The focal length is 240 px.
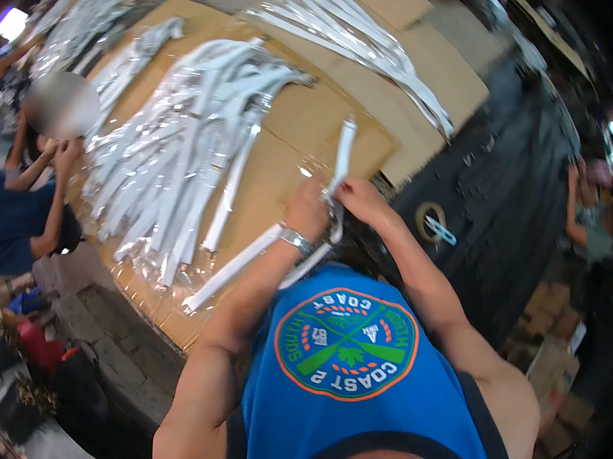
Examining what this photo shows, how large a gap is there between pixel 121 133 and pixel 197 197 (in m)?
0.29

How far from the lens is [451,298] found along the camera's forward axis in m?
0.32

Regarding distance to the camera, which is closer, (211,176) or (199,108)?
(199,108)

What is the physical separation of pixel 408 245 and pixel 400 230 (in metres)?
0.03

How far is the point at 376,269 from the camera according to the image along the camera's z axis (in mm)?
607

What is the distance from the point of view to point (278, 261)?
14.55 inches

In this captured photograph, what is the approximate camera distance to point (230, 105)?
0.40 metres

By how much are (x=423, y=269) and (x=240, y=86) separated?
1.590 ft

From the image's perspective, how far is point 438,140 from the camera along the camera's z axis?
526 millimetres

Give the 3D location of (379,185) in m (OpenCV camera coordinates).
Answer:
(0.176, -0.107, 0.547)

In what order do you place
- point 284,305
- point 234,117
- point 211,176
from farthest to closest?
point 211,176
point 234,117
point 284,305

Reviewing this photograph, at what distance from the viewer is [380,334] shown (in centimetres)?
27.7

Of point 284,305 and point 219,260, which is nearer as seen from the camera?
point 284,305

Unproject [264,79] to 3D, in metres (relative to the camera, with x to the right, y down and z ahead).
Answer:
(-0.085, -0.325, 0.426)

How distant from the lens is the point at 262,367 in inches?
9.13

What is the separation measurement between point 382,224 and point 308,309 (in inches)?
7.23

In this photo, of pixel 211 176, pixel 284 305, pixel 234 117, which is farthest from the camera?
pixel 211 176

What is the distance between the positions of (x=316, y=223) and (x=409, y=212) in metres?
0.33

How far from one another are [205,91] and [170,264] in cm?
39.4

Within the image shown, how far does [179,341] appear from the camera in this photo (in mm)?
515

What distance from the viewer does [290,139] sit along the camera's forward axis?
1.618ft

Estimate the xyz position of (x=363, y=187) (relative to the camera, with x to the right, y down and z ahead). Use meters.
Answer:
(0.105, -0.077, 0.421)

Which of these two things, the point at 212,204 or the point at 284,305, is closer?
the point at 284,305
